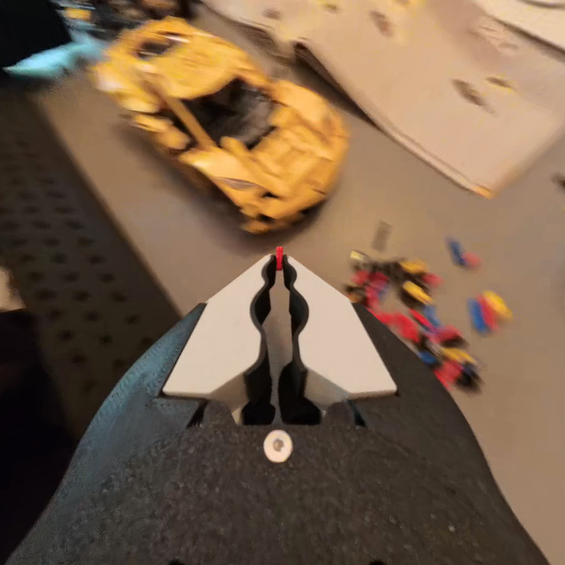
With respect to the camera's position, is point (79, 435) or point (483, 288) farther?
point (483, 288)

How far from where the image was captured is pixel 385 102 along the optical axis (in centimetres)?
25.1

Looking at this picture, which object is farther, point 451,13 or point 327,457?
point 451,13

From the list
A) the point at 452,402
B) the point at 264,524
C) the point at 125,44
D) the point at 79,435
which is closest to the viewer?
the point at 264,524

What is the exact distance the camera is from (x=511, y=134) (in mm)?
232

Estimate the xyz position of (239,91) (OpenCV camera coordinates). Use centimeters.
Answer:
(-4.0, -17.5, 21.8)

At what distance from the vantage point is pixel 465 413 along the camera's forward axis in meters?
0.165

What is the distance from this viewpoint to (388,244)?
20.8cm

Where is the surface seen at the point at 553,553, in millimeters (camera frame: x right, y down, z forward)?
(160, 160, 140)

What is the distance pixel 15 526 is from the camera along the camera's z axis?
0.476 feet

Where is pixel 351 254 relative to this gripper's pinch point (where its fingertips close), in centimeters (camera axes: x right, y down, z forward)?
(6.1, -0.9, 5.6)

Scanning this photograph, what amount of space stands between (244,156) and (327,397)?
0.188 meters

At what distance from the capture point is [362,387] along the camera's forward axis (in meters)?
0.065

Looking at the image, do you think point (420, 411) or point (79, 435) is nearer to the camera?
point (420, 411)

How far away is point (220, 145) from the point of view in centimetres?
20.0

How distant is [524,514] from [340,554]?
0.669 ft

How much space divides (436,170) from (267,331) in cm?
22.1

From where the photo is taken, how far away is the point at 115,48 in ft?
0.772

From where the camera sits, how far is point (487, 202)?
21.3 cm

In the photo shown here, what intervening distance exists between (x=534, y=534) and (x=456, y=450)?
0.608 ft

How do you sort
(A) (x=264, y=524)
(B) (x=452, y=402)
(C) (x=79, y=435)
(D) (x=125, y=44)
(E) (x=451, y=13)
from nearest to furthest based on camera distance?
(A) (x=264, y=524) < (B) (x=452, y=402) < (C) (x=79, y=435) < (D) (x=125, y=44) < (E) (x=451, y=13)

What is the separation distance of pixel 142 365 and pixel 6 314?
208mm

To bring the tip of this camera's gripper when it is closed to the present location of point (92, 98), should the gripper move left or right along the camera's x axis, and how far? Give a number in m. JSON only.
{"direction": "left", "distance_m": 0.232}

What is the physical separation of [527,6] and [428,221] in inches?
12.82

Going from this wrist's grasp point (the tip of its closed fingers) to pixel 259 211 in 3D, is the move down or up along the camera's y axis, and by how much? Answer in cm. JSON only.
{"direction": "up", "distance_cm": 4.0}

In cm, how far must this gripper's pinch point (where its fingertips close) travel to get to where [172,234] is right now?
13.1

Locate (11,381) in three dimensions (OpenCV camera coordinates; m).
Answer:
(-0.190, 0.069, 0.166)
